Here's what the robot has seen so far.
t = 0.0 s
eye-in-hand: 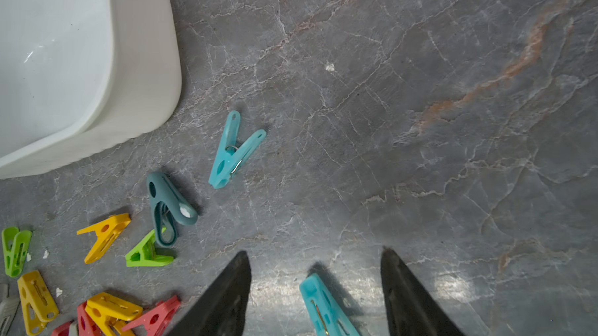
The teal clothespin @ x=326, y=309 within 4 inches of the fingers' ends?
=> yes
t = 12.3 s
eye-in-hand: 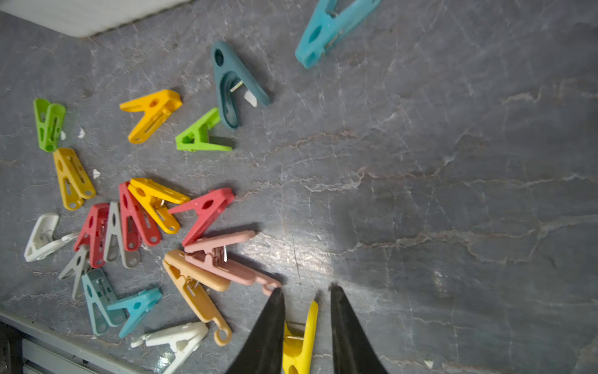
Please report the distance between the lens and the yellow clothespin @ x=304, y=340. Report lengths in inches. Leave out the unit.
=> 5.3
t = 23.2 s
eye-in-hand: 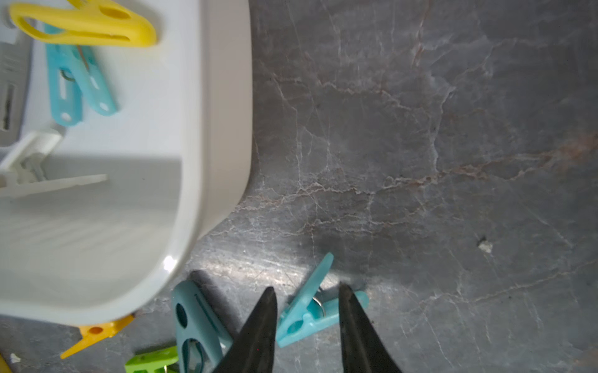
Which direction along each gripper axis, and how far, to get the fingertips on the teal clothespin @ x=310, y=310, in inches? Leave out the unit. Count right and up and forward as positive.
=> 0.1, -1.0, 0.5
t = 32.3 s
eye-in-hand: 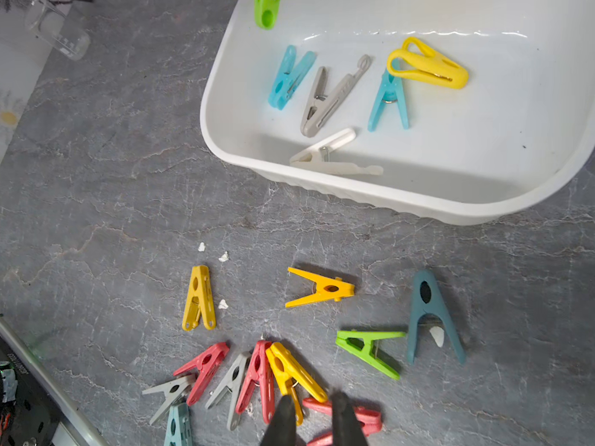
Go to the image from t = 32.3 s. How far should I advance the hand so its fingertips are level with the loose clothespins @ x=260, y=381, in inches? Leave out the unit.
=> 3.7
